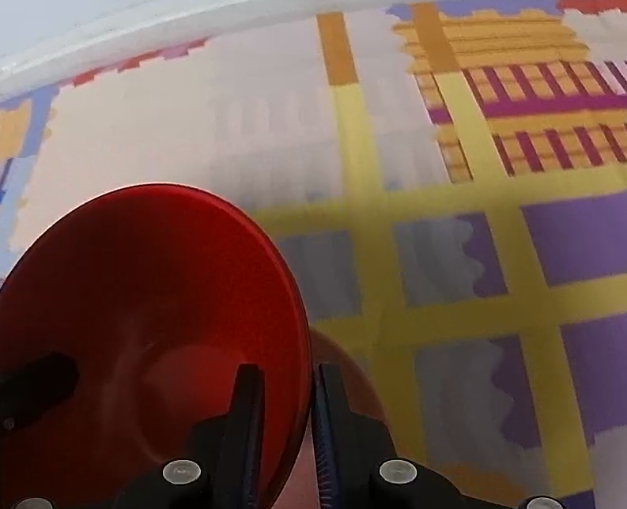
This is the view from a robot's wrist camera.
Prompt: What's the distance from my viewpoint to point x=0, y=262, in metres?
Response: 0.336

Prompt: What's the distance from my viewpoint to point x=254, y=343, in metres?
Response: 0.164

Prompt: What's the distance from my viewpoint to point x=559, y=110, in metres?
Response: 0.329

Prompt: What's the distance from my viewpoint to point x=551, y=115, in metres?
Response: 0.327

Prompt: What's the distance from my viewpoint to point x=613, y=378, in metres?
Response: 0.226

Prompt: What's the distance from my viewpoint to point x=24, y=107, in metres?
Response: 0.431

